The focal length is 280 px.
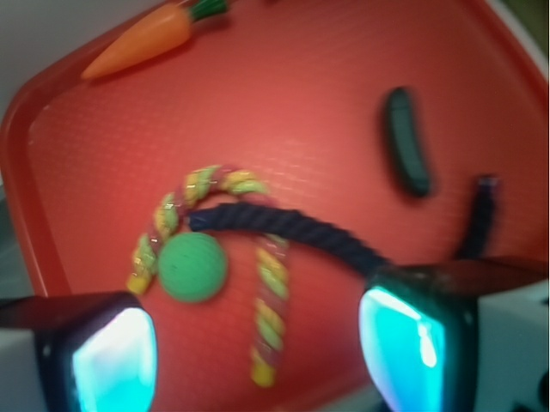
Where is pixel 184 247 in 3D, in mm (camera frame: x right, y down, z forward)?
(-43, 21, 157)

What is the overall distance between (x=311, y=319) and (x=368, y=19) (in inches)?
8.67

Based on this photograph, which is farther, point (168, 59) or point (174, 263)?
point (168, 59)

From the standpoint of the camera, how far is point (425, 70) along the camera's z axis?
0.637 ft

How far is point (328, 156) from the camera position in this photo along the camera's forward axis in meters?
0.190

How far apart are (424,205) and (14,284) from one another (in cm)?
29.9

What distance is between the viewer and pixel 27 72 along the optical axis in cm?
20.9

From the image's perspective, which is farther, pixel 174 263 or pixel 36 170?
pixel 36 170

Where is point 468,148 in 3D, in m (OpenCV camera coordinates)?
(0.141, -0.042, 0.183)

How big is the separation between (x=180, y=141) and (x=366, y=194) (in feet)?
0.436

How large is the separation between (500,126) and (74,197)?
30.9cm

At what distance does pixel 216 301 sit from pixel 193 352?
0.117 ft

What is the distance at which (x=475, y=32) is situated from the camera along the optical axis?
0.196m

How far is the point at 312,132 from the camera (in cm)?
19.4

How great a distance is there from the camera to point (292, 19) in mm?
208

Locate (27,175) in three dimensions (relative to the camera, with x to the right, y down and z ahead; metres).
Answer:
(-0.180, -0.027, 0.205)

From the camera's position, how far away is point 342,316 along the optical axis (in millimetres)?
174

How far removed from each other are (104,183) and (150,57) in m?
0.102

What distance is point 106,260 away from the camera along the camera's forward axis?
192 mm

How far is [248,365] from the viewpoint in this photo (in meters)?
0.174
